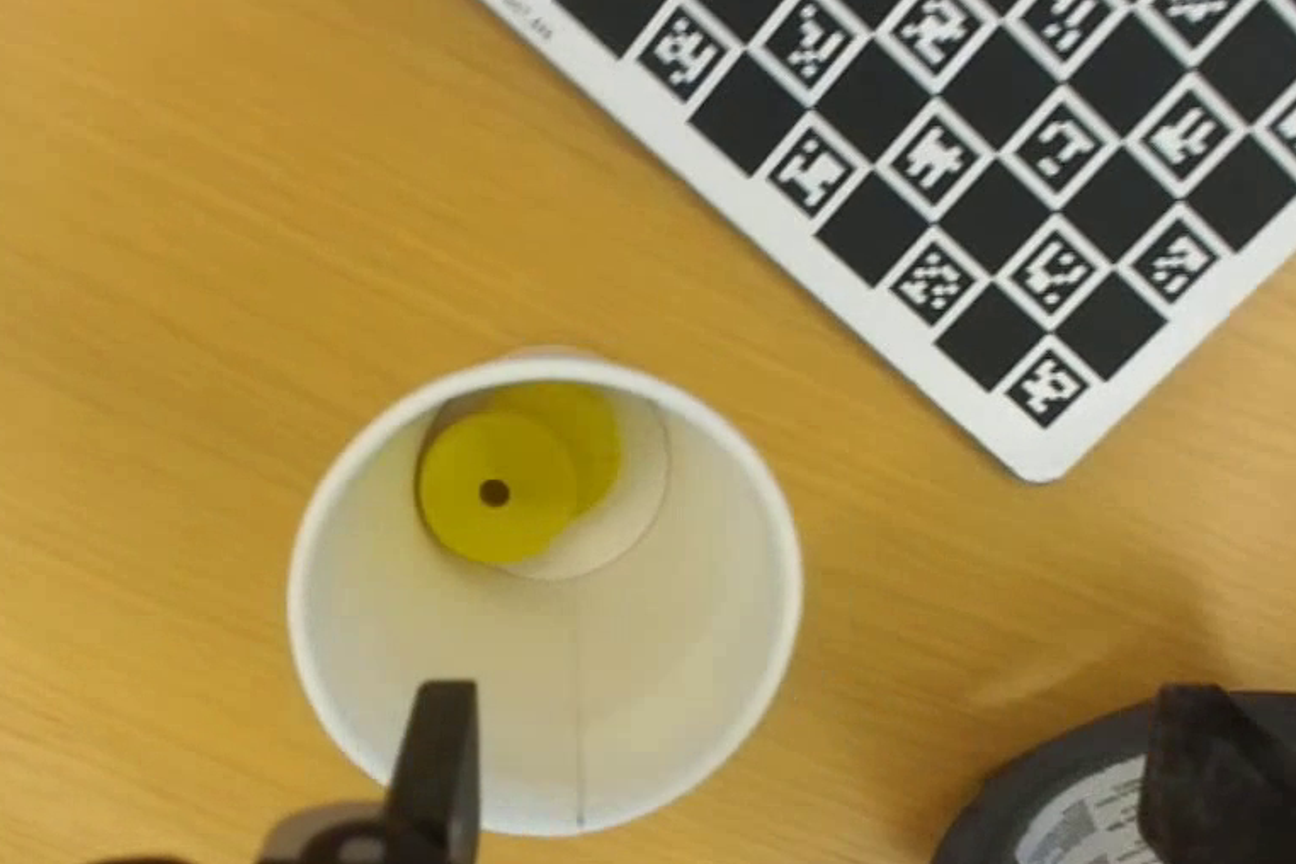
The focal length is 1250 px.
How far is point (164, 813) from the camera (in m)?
0.352
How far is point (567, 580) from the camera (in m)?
0.327
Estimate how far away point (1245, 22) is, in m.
0.278
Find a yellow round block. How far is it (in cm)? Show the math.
Pixel: (497, 468)
Edge pixels: (498, 409), (498, 563)
Size in pixels = 563 - 409 = 154 px
True size ~ 4.0 cm
Distance = focal length * true size / size in pixels = 1250 * 4.0 / 154 = 32.5 cm
